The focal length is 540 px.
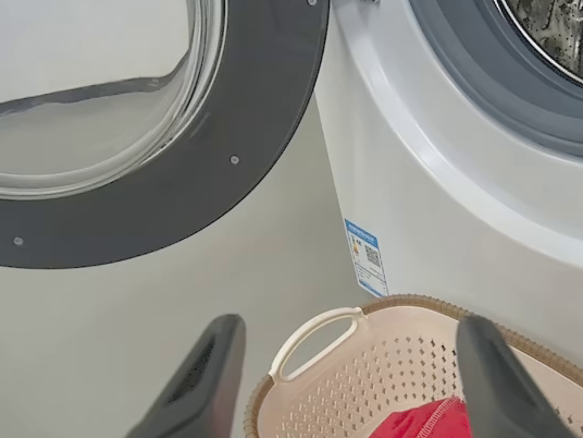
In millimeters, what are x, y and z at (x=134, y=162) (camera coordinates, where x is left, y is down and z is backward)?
(119, -41, -413)

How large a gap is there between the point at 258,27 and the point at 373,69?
4.36 inches

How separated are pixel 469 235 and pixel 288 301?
344mm

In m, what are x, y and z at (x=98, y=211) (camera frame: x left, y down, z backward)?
(0.163, -0.005, -0.462)

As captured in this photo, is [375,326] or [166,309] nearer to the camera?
[375,326]

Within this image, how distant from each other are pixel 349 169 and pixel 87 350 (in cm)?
44.8

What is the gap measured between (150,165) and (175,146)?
2.6 cm

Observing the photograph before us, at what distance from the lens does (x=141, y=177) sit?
453 mm

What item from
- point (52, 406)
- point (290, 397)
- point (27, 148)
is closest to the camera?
point (27, 148)

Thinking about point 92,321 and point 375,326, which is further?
point 92,321

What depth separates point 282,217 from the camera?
92.5 cm

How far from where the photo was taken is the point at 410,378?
525 millimetres

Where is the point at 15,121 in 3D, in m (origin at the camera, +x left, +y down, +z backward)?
(0.194, -0.068, -0.389)

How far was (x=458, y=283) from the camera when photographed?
0.496 metres

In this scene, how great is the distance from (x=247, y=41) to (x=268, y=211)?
1.768 feet

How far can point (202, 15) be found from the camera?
400 millimetres

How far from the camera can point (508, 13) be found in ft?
1.382

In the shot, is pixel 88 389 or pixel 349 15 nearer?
pixel 349 15

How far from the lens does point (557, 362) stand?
1.281ft

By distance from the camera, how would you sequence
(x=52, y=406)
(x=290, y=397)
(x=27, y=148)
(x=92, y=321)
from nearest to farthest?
1. (x=27, y=148)
2. (x=290, y=397)
3. (x=52, y=406)
4. (x=92, y=321)

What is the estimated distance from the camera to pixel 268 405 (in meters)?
0.449

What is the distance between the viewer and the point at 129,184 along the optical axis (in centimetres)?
45.6

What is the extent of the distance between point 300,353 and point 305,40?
0.411 metres
